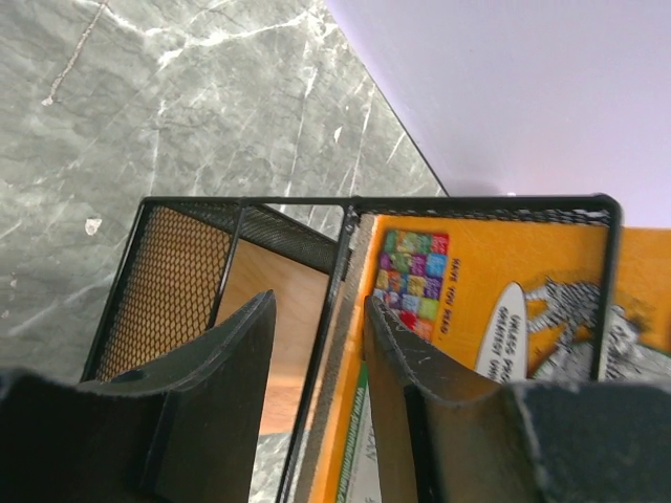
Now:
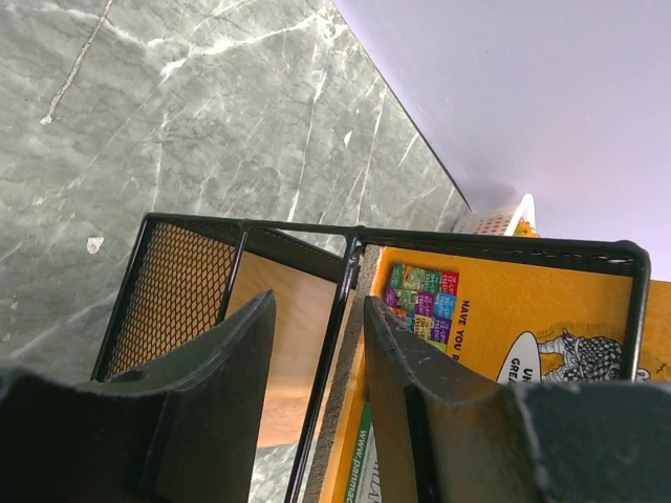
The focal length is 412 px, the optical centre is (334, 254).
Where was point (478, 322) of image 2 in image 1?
[468, 277]
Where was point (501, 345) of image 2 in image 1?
[489, 296]
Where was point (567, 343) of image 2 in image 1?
[550, 289]
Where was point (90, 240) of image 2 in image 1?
[88, 221]
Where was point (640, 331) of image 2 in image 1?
[614, 273]
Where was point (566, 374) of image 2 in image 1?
[549, 316]
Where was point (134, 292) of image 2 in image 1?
[131, 274]
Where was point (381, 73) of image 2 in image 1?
[369, 73]
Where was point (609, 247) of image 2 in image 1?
[586, 200]
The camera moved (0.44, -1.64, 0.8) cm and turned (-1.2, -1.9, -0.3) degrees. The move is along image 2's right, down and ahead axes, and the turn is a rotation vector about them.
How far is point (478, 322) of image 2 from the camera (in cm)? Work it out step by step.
Same point in image 1: (468, 277)
Lens distortion: small
Corrected for the turn = (468, 277) rotated by (1.2, 1.9, 0.3) degrees = (483, 269)
Disparity in y = 269 - 322 = -53 px
Pixels from centre = 269 - 254 = 15 px
Depth = (focal length · move down - pixels from centre · move ahead) / disparity = (412 · (-1.64) - 15 · 0.8) / (-53) = (-675.68 - 12) / (-53) = -687.68 / (-53) = 13.0 cm
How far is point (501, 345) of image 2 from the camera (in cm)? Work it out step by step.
Same point in image 1: (489, 296)
Lens distortion: small
Corrected for the turn = (489, 296) rotated by (1.2, 1.9, 0.3) degrees = (504, 289)
Disparity in y = 289 - 345 = -56 px
Pixels from centre = 289 - 254 = 35 px
Depth = (focal length · move down - pixels from centre · move ahead) / disparity = (412 · (-1.64) - 35 · 0.8) / (-56) = (-675.68 - 28) / (-56) = -703.68 / (-56) = 12.6 cm
